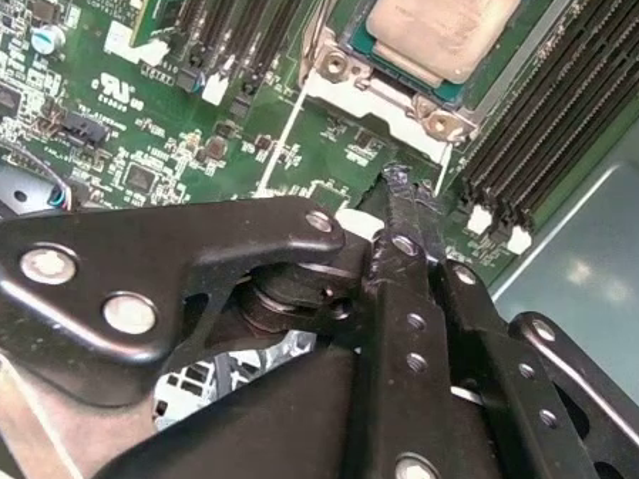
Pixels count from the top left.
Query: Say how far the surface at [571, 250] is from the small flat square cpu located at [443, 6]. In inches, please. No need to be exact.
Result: 4 in
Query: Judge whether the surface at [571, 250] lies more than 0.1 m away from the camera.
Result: Yes
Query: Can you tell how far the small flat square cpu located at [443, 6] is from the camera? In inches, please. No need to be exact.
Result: 7 in
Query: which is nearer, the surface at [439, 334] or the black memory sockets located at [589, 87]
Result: The surface at [439, 334]
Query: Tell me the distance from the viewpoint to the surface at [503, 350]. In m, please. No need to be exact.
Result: 0.10 m
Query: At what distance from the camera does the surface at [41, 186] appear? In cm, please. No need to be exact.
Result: 27 cm
